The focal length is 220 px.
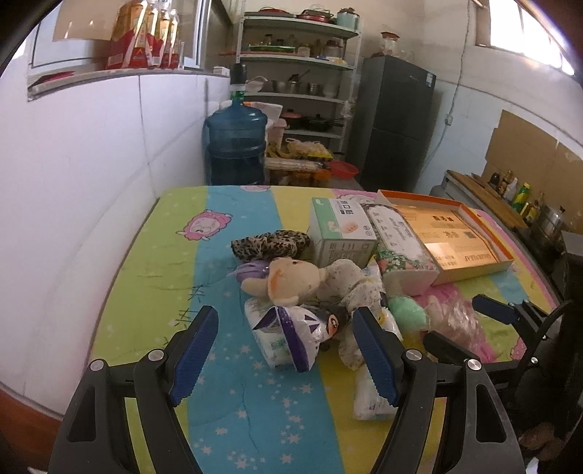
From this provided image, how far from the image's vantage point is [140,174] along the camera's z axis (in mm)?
344

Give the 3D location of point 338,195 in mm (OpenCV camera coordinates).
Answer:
(107, -113, 457)

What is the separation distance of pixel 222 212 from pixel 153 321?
221 millimetres

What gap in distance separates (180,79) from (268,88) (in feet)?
5.153

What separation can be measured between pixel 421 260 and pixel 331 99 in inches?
78.07

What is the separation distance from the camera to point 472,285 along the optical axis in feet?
0.945

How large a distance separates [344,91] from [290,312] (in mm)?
2237

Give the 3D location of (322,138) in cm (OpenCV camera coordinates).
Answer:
(34.0, -107.0, 196.5)

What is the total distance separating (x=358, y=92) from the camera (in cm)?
178.4

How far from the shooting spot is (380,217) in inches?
11.63

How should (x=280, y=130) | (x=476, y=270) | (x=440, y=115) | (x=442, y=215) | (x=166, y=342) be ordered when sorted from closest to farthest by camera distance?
1. (x=166, y=342)
2. (x=476, y=270)
3. (x=442, y=215)
4. (x=280, y=130)
5. (x=440, y=115)

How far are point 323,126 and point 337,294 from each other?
204.4cm

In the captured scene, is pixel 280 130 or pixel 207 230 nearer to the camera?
pixel 207 230

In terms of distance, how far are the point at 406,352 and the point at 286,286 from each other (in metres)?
0.131

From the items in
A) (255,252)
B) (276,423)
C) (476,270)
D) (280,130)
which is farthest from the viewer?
(280,130)

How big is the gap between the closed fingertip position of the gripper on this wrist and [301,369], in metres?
0.048

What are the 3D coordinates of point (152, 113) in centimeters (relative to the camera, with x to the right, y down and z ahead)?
(-28.0, -28.2, 34.0)

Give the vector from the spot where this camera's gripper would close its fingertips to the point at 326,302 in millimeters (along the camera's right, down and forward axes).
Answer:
(34, 12, 61)

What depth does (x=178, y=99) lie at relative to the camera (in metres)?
0.467

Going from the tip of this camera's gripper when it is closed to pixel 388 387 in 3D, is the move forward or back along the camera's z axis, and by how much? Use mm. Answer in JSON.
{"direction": "back", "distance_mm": 64}

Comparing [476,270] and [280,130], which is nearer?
[476,270]

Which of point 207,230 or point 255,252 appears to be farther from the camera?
point 207,230

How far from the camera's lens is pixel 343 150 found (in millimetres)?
2198

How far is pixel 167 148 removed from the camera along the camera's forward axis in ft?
1.494

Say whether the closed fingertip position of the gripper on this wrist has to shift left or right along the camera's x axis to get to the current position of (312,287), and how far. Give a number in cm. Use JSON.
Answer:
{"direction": "right", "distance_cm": 2.2}

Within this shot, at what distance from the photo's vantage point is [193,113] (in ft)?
2.061

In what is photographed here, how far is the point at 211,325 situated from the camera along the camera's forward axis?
0.348 ft
